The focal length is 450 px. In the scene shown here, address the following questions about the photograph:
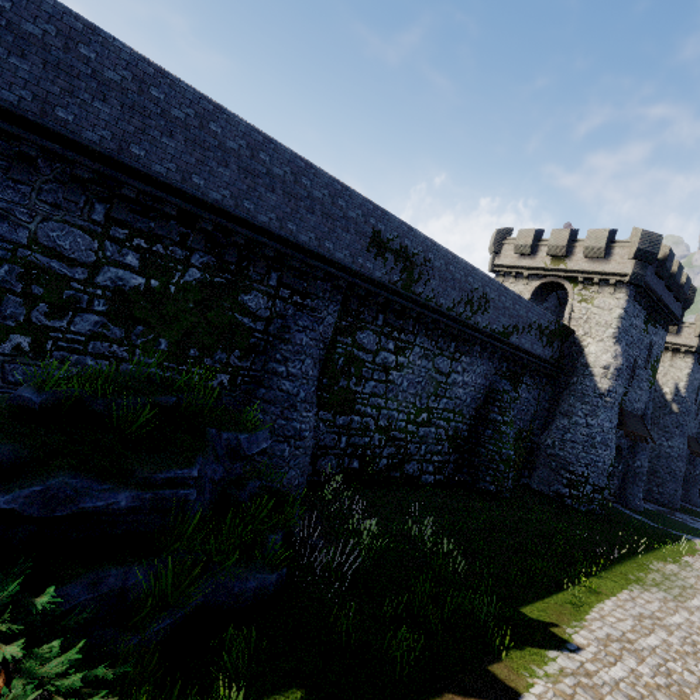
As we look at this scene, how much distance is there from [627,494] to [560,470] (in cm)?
881

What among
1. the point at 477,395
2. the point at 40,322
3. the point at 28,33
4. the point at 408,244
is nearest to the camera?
the point at 28,33

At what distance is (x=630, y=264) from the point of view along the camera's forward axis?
25.8 m

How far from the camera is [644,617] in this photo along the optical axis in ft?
40.9

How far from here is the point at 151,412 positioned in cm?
832

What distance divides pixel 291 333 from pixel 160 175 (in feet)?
19.3

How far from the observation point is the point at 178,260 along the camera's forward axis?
12.8 meters

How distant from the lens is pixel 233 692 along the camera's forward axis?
262 inches

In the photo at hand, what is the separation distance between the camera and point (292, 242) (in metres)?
14.2

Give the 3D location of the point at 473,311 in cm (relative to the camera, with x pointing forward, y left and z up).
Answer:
(2076, -587, 189)

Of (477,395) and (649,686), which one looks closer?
(649,686)

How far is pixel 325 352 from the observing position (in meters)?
16.5

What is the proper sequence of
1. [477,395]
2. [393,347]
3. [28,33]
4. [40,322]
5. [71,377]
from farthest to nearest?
[477,395] > [393,347] > [40,322] > [28,33] > [71,377]

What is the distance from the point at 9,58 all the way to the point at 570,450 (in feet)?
93.7

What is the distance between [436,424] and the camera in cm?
2146

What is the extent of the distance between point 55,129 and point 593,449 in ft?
91.0

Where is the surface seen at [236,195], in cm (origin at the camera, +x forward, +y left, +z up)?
(1284, 315, 440)

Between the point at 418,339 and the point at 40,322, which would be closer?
the point at 40,322

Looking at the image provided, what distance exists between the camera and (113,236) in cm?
1170

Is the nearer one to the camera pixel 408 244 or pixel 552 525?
pixel 408 244

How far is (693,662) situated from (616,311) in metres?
20.3

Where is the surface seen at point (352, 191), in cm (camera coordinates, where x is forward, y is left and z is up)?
(1519, -12, 547)

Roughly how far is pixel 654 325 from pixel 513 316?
47.5 ft
